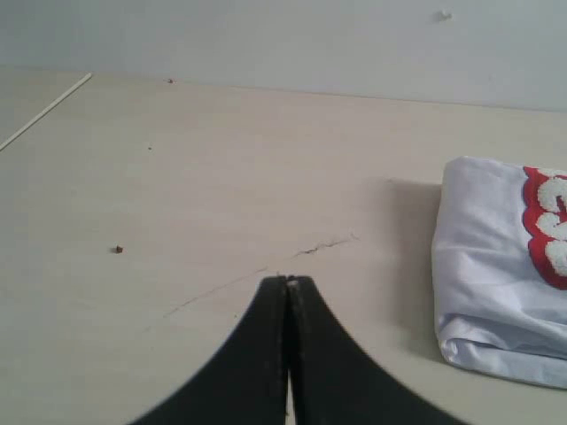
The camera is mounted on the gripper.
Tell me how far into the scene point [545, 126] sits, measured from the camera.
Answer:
I'd estimate 59 centimeters.
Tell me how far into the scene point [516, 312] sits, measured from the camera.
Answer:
I'd estimate 29 centimeters.
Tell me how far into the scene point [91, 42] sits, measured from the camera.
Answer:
I'd estimate 64 centimeters.
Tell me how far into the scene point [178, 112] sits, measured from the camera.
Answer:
I'd estimate 58 centimeters.
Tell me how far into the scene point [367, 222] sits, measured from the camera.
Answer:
I'd estimate 41 centimeters.
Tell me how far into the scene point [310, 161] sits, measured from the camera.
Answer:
I'd estimate 50 centimeters.
